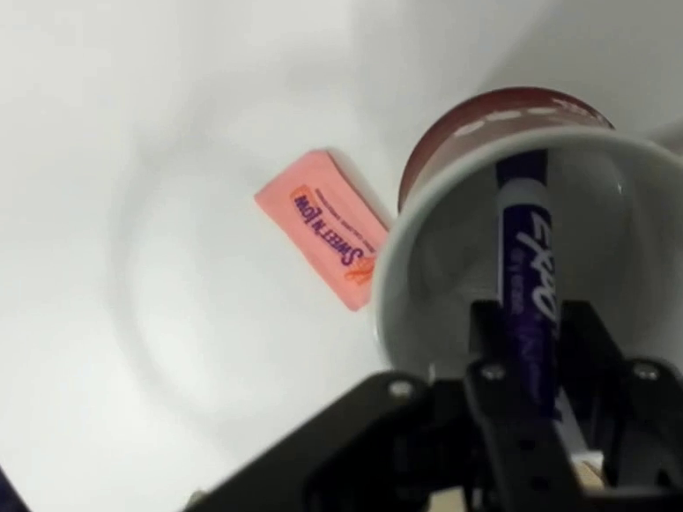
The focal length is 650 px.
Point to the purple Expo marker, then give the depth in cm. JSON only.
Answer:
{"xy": [523, 258], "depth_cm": 17.3}

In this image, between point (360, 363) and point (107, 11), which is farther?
point (360, 363)

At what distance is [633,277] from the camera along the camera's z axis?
0.216m

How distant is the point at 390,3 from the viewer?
227 millimetres

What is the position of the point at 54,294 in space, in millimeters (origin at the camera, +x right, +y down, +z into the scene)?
(-121, 17, 290)

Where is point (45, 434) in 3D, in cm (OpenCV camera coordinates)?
(-13.7, 8.4, 31.8)

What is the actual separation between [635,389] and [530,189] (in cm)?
8.3

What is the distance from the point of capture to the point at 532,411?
105mm

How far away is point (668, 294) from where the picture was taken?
188mm

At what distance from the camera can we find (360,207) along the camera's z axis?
25.0 centimetres

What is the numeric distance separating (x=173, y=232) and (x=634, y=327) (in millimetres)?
180

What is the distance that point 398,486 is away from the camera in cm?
12.0

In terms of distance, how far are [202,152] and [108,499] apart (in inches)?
7.24

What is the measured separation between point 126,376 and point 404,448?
0.217 m

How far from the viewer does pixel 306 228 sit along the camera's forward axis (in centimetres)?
25.7

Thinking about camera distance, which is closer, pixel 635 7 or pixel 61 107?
pixel 635 7

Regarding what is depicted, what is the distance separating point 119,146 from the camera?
0.261 m
